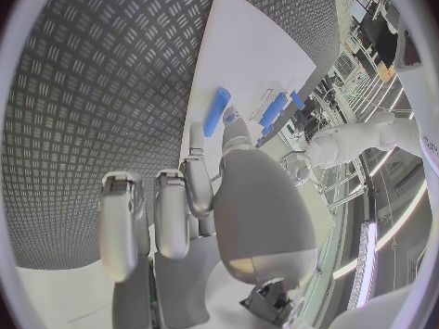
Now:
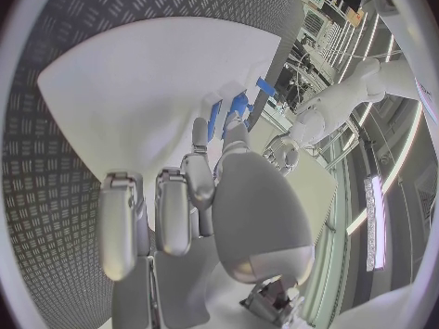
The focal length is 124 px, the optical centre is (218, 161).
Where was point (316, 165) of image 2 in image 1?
[319, 199]
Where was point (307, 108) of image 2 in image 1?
[324, 135]
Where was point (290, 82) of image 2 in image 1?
[312, 113]
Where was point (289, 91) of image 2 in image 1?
[308, 121]
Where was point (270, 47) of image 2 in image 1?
[307, 70]
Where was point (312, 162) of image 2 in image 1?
[315, 195]
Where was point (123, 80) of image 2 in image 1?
[241, 34]
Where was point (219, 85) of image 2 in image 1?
[271, 78]
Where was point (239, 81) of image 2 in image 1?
[282, 84]
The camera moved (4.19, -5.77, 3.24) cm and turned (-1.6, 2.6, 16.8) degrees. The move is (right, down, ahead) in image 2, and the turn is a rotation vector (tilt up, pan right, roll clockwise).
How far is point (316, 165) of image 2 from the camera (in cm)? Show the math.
Same point in image 1: (319, 199)
Lens distortion: too large to triangulate
Depth by eye ≈ 107.1 cm
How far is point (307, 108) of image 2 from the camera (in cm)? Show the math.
Same point in image 1: (324, 135)
Lens distortion: too large to triangulate
Depth by eye ≈ 34.8 cm
